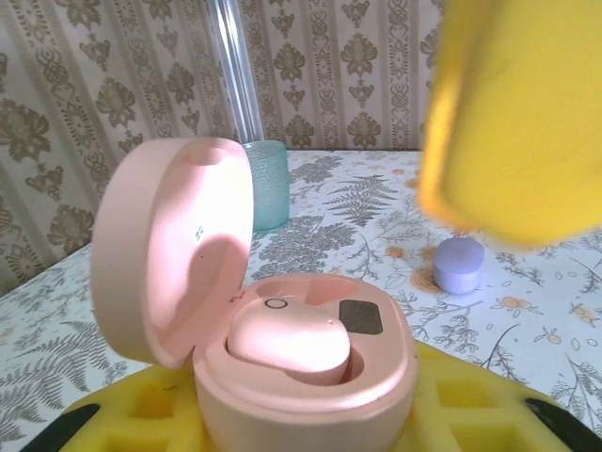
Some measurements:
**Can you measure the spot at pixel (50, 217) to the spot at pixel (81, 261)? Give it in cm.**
approximately 7.3cm

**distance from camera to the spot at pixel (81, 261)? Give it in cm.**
approximately 46.3cm

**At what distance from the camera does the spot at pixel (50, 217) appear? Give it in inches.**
approximately 18.6in

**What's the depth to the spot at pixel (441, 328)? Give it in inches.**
approximately 11.2in

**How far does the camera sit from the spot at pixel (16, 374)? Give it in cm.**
approximately 30.6cm

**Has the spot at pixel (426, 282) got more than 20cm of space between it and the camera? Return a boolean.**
true

